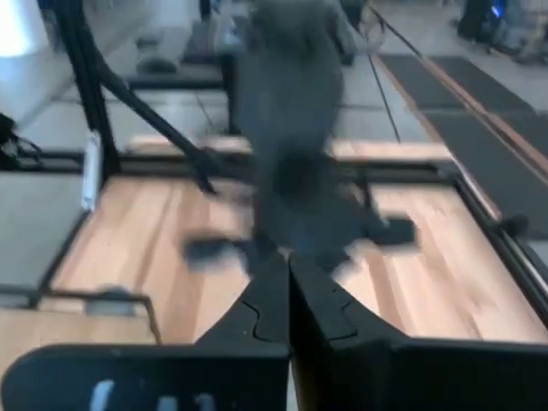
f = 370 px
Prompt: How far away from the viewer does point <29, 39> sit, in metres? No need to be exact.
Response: 3.70 metres

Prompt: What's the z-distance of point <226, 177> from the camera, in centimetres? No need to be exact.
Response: 79 centimetres

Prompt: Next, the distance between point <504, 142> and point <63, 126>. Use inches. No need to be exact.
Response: 134 inches

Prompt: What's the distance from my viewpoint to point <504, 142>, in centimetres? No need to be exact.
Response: 301 centimetres

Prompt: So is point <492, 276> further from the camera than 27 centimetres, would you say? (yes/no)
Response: yes

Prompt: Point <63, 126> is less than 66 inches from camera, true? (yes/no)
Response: no

